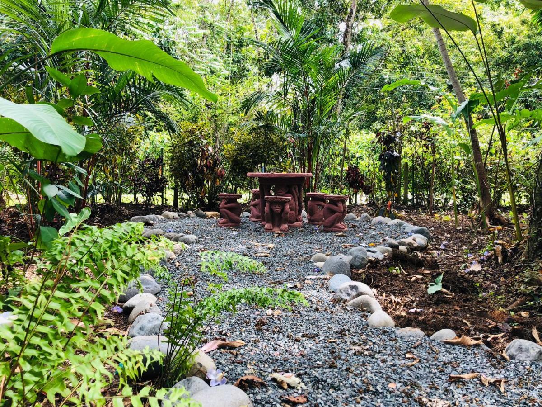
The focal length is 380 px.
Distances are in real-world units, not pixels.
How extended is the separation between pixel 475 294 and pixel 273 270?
4.91 ft

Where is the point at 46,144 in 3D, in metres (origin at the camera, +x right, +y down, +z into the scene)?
(-0.75, -0.20, 1.26)

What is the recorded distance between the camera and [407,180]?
6598 mm

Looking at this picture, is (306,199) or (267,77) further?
(267,77)

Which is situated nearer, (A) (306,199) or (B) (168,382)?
(B) (168,382)

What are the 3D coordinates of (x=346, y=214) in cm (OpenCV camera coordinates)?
(114, 17, 570)

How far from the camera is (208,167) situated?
6.20 m

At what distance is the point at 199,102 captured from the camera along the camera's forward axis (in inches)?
269

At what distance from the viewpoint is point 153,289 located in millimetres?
2459

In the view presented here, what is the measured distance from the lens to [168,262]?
3.18 m

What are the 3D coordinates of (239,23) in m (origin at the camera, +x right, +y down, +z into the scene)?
(-1.12, -6.42, 13.43)

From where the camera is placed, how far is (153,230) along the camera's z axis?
4.22 metres

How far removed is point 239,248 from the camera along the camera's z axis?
153 inches

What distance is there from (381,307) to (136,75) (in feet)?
11.7

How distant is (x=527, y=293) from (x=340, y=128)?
436 centimetres

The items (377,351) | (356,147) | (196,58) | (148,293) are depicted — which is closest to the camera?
(377,351)

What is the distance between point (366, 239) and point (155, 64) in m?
3.64

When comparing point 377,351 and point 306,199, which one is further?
point 306,199

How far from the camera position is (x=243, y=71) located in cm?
1173

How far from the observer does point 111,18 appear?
3410 mm

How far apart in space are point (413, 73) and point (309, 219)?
24.1ft

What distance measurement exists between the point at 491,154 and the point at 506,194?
252 centimetres

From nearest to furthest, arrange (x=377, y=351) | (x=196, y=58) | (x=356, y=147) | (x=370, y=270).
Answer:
1. (x=377, y=351)
2. (x=370, y=270)
3. (x=356, y=147)
4. (x=196, y=58)
